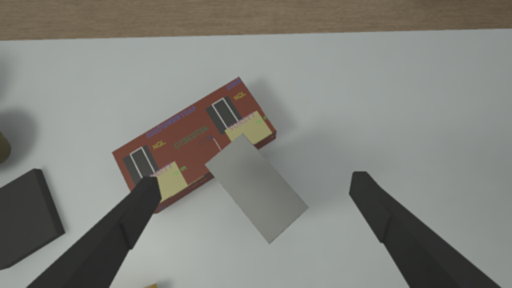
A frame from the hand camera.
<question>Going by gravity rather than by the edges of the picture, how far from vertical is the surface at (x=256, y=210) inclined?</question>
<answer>90 deg</answer>
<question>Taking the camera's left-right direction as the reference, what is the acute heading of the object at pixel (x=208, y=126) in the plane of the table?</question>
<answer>32 deg</answer>
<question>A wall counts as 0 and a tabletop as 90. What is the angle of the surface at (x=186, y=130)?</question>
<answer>90 deg</answer>
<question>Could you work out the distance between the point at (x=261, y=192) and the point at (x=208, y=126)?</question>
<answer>0.13 m</answer>
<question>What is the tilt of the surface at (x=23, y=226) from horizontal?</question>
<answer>0 deg</answer>
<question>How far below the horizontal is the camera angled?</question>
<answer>76 deg</answer>
